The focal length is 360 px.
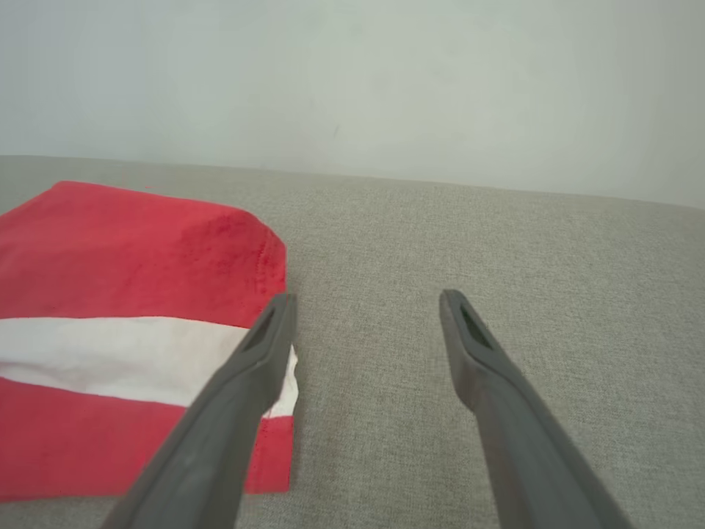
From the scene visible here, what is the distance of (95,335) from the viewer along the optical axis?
0.17 meters

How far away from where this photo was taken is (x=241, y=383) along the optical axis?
0.08m

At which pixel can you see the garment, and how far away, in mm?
[93, 294], 175 mm

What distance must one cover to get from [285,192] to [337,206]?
0.06m

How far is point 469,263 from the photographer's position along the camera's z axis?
0.27m

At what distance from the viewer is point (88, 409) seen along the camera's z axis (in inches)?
6.24

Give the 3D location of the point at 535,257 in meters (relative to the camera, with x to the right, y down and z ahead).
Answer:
(0.145, -0.006, 0.271)

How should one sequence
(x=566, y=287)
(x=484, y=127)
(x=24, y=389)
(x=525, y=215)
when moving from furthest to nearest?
1. (x=484, y=127)
2. (x=525, y=215)
3. (x=566, y=287)
4. (x=24, y=389)

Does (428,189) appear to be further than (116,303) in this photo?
Yes

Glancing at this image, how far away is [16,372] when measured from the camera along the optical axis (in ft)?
0.54

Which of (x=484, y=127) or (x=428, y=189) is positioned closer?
(x=428, y=189)

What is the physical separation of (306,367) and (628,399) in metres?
0.18

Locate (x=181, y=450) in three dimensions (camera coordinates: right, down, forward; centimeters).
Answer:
(-2.9, 3.2, 6.1)

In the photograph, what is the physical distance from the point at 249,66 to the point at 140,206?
420 mm

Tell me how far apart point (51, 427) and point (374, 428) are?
14.4 cm

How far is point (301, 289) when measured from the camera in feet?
0.83

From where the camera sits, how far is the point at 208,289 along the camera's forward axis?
184 mm

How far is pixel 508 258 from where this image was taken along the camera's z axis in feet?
0.89
